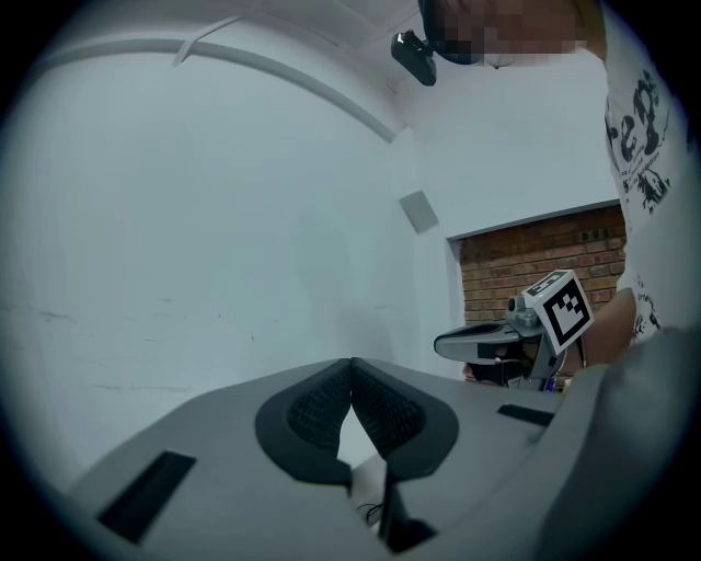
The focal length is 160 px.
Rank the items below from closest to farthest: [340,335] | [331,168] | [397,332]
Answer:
[340,335]
[331,168]
[397,332]

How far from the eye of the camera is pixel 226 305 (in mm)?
348

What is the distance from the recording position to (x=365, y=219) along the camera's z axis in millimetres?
683

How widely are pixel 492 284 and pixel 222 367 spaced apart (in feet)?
4.089

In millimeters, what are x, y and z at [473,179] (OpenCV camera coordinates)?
(684, -562, 712)

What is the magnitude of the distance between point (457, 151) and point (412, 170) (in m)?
0.338

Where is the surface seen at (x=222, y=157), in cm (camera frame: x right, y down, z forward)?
(-37.5, -36.2, 34.8)

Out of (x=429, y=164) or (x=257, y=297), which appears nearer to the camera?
(x=257, y=297)

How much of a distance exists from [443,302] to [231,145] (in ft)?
3.701

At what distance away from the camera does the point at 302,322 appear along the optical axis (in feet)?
1.534

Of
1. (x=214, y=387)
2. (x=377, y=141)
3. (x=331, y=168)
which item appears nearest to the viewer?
(x=214, y=387)

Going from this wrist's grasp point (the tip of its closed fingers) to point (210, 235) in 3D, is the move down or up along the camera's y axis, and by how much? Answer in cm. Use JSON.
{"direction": "up", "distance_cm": 16.6}

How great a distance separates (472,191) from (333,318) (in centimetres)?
96.8

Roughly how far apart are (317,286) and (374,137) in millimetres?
1000

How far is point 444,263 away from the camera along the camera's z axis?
0.842 meters

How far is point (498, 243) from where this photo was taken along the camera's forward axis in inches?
29.94

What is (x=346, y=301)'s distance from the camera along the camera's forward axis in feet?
1.885

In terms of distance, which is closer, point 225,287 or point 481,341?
point 481,341

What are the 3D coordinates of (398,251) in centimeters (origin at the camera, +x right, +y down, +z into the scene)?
(23.9, -14.4, 80.8)

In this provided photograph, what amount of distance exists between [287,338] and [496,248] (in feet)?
3.719

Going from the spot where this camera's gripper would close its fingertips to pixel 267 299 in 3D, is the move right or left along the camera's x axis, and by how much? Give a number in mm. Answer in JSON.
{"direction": "left", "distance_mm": 228}

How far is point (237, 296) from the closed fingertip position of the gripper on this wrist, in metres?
0.388

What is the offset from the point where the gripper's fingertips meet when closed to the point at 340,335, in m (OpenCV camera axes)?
(-0.043, 0.135, 0.432)

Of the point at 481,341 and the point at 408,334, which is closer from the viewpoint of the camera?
the point at 481,341

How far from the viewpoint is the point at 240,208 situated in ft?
1.262

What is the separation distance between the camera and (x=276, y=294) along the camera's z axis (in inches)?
16.95

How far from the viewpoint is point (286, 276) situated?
1.486 ft
